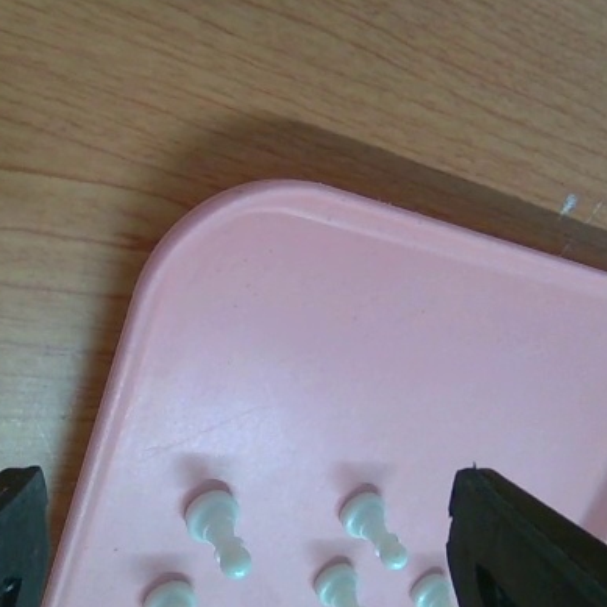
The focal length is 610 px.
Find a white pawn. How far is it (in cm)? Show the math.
Position in the image: (364, 515)
Endpoints: (354, 496), (391, 568)
Apparent size = √((391 - 354)² + (568 - 496)²) = 81 px
Actual size ≈ 2.3 cm
Depth = focal length × actual size / apparent size = 610 × 2.3 / 81 = 17.3 cm
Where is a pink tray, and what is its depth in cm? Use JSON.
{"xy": [325, 344], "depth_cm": 16.7}
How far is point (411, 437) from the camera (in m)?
0.195
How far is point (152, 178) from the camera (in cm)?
13.5
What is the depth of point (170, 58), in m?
0.126
